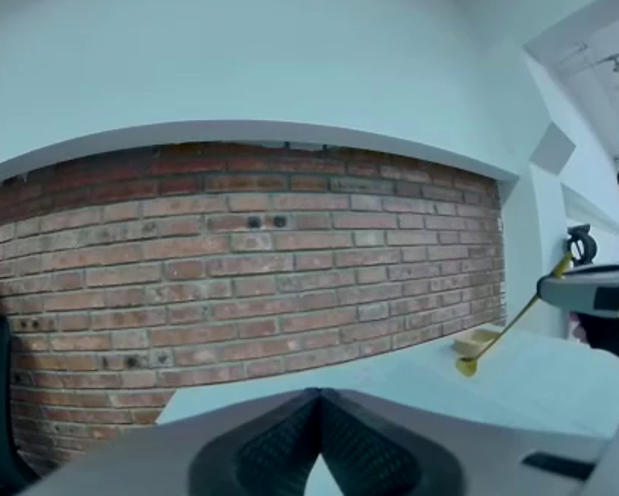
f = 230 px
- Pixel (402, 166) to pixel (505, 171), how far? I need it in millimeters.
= 493
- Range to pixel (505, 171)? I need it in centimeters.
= 77.6
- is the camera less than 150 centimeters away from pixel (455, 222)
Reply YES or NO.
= YES.
